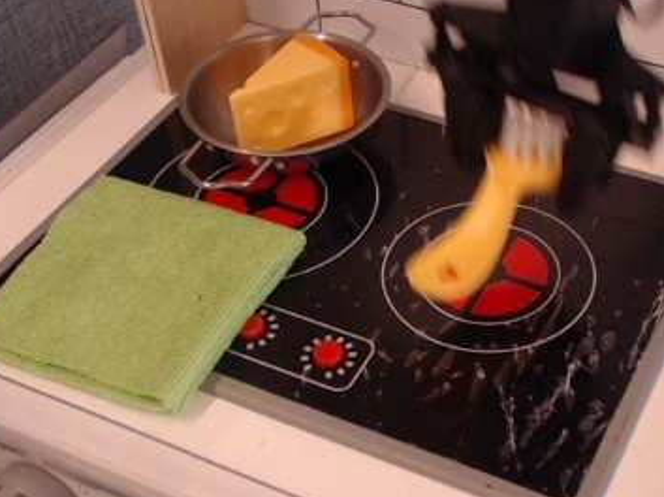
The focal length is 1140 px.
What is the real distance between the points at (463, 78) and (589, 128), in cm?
5.5
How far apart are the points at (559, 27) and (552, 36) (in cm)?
0.6
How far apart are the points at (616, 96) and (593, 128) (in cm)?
1.5
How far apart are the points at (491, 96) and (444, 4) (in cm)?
4.5
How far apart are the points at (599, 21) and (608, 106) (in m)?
0.033
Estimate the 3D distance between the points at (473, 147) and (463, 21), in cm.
5.8
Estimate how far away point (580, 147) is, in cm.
43.5
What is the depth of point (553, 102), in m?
0.441
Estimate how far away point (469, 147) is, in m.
0.472
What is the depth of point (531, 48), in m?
0.422
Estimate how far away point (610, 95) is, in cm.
42.8
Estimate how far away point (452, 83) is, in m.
0.450
